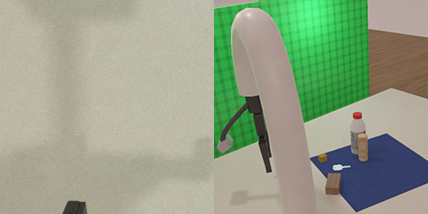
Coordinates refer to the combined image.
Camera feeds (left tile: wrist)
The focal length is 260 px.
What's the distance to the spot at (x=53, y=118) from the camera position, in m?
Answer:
approximately 0.181 meters
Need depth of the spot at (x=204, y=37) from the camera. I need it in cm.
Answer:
approximately 13.8 centimeters
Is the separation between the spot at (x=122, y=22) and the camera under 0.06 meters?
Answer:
nope
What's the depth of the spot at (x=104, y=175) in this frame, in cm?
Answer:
approximately 20.0 centimeters
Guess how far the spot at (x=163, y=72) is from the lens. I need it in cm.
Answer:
approximately 15.2 centimeters
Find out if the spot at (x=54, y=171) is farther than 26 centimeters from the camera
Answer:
nope
